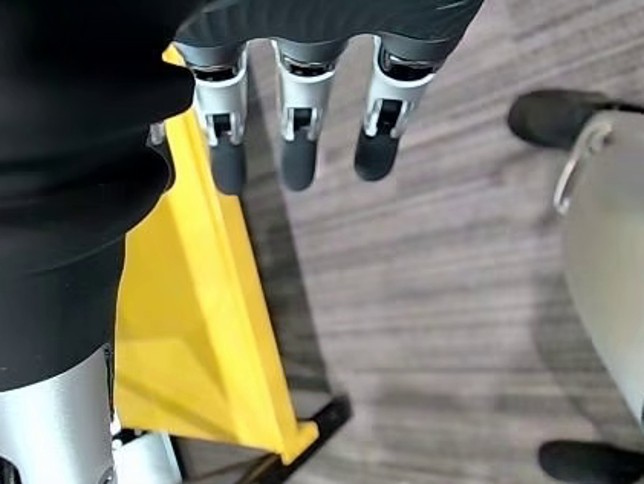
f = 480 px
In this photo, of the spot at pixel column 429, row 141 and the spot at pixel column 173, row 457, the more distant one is the spot at pixel column 173, row 457.
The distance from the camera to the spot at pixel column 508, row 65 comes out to 603 millimetres.
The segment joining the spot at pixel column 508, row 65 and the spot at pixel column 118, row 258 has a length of 622 millimetres.
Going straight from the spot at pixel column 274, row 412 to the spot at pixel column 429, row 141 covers 429 millimetres.
